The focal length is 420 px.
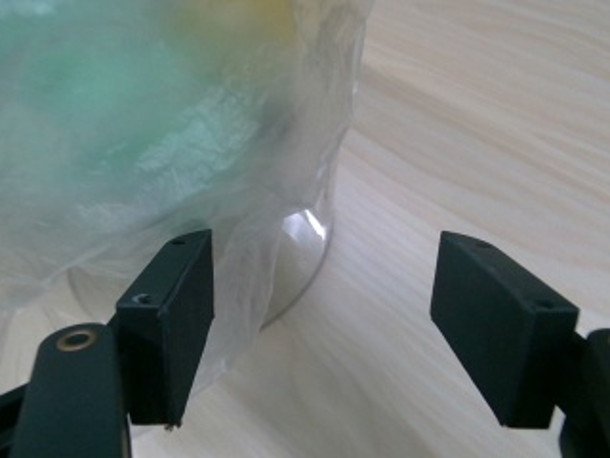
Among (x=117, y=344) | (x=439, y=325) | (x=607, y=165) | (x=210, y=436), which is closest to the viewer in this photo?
(x=117, y=344)

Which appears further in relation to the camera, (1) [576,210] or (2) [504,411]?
(1) [576,210]

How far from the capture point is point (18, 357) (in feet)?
0.599

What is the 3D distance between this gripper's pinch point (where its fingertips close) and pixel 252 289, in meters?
0.078

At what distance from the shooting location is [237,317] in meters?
0.179

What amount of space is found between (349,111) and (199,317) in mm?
180

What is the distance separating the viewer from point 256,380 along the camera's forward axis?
17.2 centimetres

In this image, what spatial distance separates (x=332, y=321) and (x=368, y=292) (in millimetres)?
21

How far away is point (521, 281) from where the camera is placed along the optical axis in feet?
0.256

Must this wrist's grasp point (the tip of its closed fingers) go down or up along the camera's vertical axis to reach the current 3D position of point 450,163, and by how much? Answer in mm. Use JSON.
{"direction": "up", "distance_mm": 41}

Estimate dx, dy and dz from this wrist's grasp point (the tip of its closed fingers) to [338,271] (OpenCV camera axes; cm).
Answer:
(1.2, 1.3, 8.1)

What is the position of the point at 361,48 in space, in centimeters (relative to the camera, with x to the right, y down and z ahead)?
(3.6, -11.6, 26.9)

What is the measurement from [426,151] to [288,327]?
0.389 feet

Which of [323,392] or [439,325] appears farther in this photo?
[323,392]

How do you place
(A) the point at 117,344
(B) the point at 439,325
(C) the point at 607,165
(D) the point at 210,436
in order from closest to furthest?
(A) the point at 117,344, (B) the point at 439,325, (D) the point at 210,436, (C) the point at 607,165

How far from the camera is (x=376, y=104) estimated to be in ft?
0.800

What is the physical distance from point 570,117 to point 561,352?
0.669 ft

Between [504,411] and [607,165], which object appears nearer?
[504,411]

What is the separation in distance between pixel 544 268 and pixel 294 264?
11.1 centimetres

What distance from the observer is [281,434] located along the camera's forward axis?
16.1 cm

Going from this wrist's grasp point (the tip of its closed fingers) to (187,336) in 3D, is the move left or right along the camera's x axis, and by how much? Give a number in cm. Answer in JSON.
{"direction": "left", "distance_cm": 2.5}

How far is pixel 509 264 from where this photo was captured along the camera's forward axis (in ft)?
0.277

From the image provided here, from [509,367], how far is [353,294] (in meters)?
0.114

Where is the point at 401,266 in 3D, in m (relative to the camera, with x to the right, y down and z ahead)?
(0.044, 0.017, 0.193)

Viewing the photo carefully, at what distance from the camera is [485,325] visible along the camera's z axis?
8.3 cm

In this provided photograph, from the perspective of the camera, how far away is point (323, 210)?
21.1 centimetres

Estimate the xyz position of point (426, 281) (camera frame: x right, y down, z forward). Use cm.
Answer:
(5.4, 2.3, 18.8)
